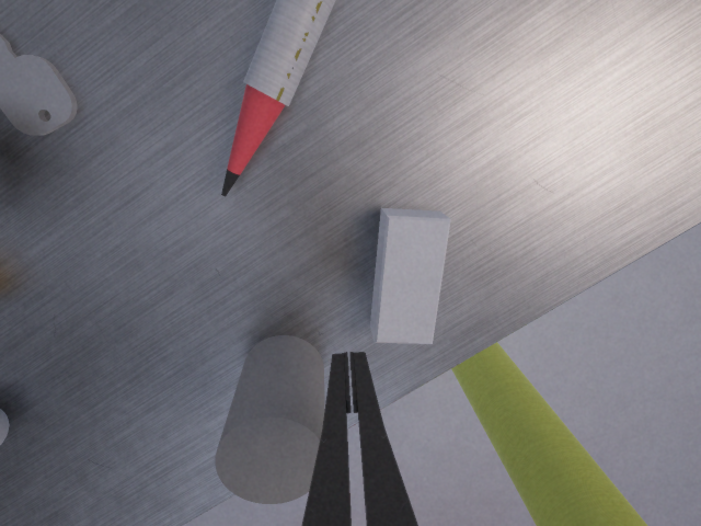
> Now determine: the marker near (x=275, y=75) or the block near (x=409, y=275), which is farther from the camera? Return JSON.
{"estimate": "block"}
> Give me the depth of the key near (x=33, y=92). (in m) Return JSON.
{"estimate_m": 0.139}
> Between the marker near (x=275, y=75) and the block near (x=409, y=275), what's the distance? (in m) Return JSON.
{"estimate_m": 0.084}
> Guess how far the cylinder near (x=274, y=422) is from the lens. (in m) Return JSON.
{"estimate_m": 0.130}
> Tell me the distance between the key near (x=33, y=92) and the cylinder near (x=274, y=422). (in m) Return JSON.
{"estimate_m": 0.138}
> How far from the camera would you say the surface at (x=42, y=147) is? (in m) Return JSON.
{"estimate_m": 0.148}
